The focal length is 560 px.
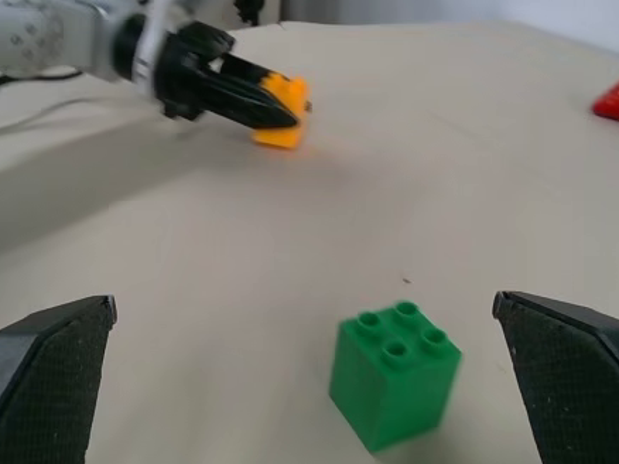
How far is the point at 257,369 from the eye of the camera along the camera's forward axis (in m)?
0.22

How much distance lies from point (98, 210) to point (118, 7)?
152mm

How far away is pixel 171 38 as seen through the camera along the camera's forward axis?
369 millimetres

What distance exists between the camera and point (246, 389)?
0.695ft

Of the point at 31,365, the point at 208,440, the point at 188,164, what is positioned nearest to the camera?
the point at 31,365

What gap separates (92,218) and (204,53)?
0.455ft

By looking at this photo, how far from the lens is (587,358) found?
77 millimetres

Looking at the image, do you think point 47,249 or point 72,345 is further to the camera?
point 47,249

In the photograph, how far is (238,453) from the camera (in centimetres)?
18.7

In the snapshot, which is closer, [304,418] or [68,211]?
[304,418]

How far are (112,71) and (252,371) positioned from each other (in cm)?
26.6

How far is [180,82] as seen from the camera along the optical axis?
37.2 centimetres

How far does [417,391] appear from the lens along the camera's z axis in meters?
0.19

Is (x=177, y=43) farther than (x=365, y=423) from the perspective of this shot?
Yes

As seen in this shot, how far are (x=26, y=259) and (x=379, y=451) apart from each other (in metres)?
0.19

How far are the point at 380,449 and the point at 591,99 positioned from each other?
0.51 m

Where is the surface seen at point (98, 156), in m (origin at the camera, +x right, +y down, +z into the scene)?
(-0.143, -0.051, 0.374)

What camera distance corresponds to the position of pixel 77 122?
0.42 m

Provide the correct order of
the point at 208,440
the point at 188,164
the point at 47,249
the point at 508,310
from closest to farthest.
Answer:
1. the point at 508,310
2. the point at 208,440
3. the point at 47,249
4. the point at 188,164

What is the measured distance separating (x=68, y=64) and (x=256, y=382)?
0.918 ft

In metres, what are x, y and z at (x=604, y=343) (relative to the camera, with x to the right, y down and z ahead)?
(0.039, 0.015, 0.075)

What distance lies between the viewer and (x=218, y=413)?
0.656 feet

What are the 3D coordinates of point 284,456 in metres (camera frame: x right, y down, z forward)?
(-0.009, 0.078, 0.189)
